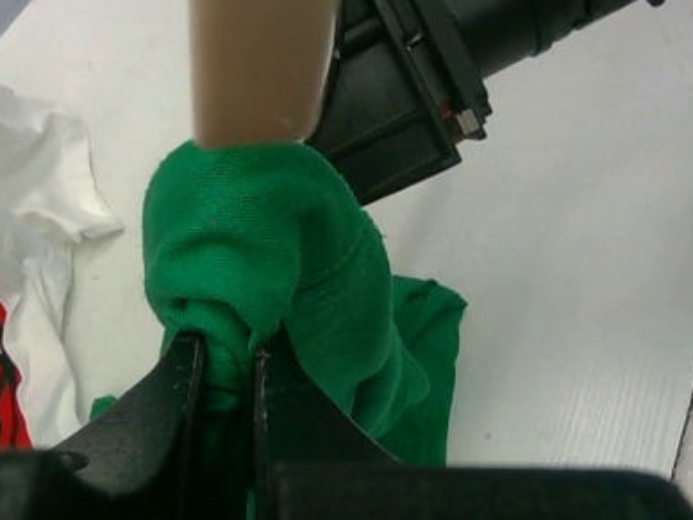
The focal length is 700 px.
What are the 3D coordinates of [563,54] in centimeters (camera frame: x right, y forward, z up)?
(19.3, 64.5, 18.5)

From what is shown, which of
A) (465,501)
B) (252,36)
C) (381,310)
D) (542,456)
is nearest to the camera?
(465,501)

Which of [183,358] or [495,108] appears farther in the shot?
[495,108]

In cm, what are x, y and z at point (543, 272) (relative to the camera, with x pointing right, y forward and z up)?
(14.9, 55.0, -0.9)

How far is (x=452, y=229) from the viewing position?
57.1 cm

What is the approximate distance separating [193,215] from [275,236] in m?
0.015

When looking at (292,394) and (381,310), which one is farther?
(381,310)

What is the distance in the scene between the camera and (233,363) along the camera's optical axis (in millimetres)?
122

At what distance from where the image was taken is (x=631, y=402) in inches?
19.85

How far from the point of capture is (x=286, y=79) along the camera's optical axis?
0.110m

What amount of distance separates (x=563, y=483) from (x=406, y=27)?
0.824 ft

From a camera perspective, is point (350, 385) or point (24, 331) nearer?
point (350, 385)

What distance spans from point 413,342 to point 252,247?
0.395 m

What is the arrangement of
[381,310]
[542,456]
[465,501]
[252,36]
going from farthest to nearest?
1. [542,456]
2. [381,310]
3. [252,36]
4. [465,501]

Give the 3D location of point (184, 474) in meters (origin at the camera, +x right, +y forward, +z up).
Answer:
(-0.021, 0.091, -0.028)

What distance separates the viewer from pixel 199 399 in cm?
11.0

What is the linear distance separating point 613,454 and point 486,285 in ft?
0.475

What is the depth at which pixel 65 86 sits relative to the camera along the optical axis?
65.7 cm

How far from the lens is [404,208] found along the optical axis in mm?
581

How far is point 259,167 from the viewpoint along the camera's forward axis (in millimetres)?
123

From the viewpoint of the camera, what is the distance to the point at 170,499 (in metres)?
0.081

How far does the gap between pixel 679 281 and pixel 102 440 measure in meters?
0.536

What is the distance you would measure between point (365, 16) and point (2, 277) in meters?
0.363
